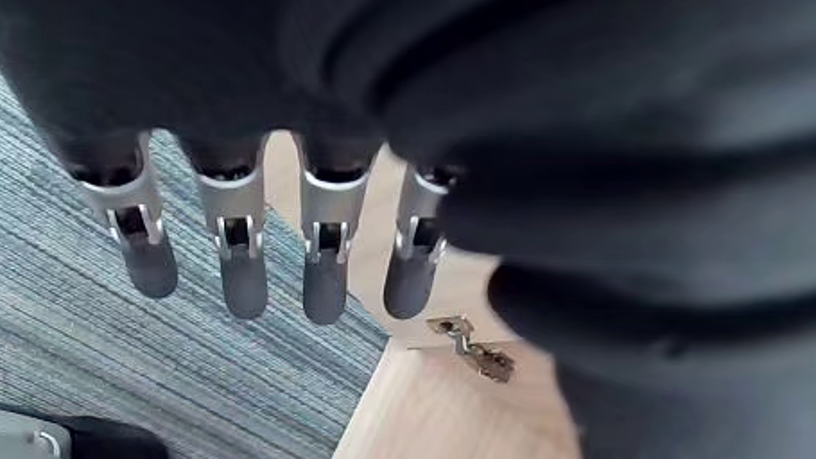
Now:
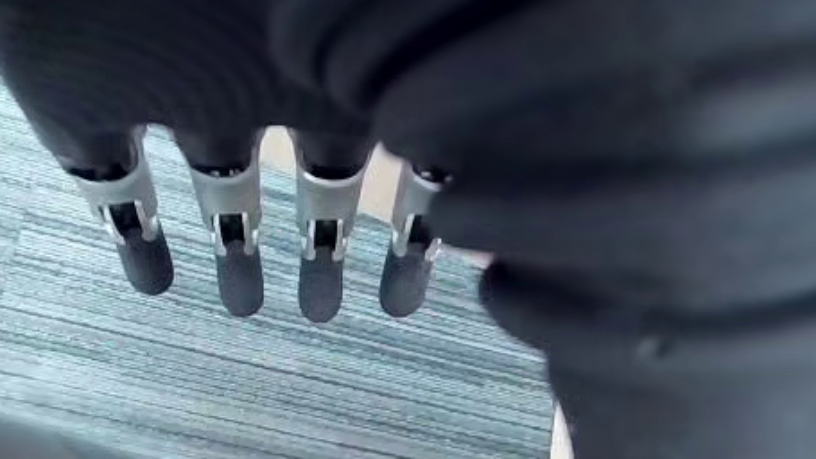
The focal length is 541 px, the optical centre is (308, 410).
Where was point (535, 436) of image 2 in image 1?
[331, 427]
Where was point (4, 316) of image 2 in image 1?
out of view
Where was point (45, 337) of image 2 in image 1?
out of view
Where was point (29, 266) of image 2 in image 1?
out of view
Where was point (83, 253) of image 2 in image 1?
out of view
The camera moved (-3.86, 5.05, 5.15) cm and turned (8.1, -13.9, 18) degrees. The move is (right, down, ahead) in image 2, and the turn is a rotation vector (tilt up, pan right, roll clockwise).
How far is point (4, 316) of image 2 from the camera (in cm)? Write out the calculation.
Same point in image 1: out of view, so can't triangulate
Depth ≈ 53.0 cm
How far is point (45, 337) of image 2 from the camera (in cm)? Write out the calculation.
Same point in image 1: out of view, so can't triangulate
Depth ≈ 53.3 cm
